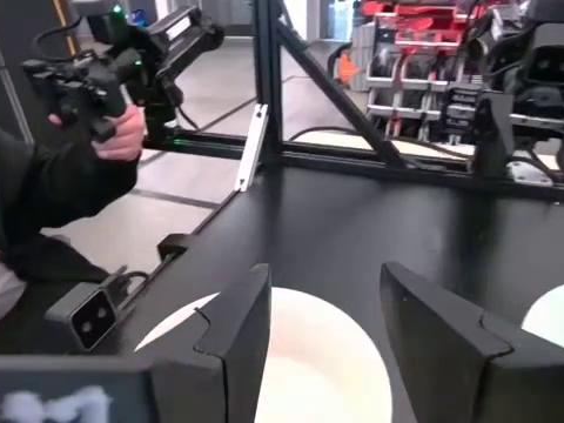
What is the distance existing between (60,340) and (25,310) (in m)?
0.114

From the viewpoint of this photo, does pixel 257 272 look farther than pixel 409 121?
No

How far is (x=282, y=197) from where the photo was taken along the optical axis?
576 mm

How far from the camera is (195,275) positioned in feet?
1.421

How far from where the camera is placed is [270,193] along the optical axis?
0.591 metres

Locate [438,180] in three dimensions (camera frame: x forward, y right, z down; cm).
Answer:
(59.1, 24.7, -4.9)

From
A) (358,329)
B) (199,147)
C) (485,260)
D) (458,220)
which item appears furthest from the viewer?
(199,147)

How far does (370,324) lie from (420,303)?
0.988ft

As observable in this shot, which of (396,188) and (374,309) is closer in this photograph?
(374,309)

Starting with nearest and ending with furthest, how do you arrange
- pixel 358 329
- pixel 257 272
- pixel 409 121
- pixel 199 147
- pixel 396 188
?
pixel 257 272 < pixel 358 329 < pixel 396 188 < pixel 199 147 < pixel 409 121

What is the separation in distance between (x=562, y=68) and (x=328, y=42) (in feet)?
15.709

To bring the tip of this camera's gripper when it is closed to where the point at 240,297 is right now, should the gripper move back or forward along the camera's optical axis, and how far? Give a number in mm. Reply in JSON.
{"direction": "back", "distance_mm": 29}

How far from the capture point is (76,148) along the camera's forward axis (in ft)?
1.777

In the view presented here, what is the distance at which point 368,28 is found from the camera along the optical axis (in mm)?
2100

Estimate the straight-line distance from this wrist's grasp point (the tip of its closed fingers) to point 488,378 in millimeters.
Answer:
56

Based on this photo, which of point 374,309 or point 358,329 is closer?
point 358,329

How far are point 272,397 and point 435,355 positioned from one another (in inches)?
9.82

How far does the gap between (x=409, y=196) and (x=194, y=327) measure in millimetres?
540

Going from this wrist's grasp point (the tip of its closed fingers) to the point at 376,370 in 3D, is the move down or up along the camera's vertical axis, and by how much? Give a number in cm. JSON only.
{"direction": "down", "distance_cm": 8.6}

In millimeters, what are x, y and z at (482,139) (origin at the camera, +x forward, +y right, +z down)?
(402, 216, -78)

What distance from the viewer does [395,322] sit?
3.64 inches

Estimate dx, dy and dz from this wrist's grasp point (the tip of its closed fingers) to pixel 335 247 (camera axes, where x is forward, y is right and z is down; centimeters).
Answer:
(35.9, 5.4, 2.5)

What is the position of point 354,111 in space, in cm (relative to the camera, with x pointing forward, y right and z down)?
(61.6, 11.8, -16.4)

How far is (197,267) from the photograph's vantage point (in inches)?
17.53

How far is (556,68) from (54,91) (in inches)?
21.43

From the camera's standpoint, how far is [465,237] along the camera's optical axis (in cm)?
47.2

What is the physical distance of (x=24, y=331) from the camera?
382 mm
